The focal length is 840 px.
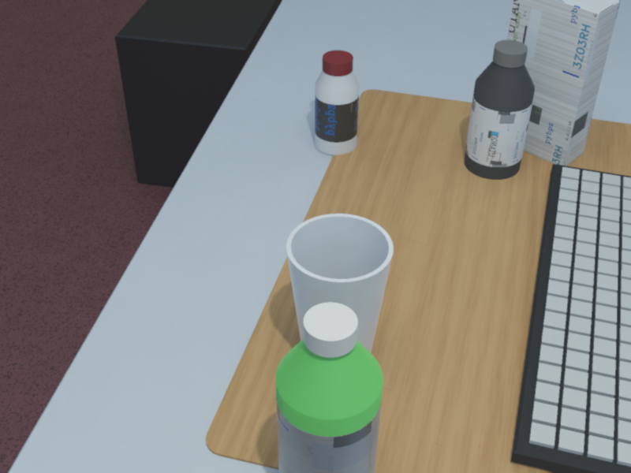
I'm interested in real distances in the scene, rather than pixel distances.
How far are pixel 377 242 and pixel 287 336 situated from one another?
11.7 centimetres

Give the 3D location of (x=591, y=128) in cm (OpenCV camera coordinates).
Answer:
(29.7, -11.6, 90.5)

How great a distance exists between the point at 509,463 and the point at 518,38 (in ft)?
1.393

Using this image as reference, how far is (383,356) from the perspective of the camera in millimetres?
647

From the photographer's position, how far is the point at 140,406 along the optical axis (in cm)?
61.1

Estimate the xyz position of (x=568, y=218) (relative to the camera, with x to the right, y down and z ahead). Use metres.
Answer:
(0.227, -0.016, 0.754)

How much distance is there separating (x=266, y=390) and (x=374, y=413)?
0.496ft

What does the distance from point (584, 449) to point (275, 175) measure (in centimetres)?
40.6

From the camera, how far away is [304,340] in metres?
0.469

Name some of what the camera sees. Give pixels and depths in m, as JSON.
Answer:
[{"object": "box", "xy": [562, 69], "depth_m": 0.793}]

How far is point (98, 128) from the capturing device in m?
2.228

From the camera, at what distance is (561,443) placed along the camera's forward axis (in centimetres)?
56.4

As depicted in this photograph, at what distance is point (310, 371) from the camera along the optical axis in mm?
468

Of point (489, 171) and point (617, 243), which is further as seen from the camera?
point (489, 171)

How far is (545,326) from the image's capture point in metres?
0.651

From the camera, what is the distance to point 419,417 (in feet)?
1.973

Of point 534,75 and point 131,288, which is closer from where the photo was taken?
point 131,288
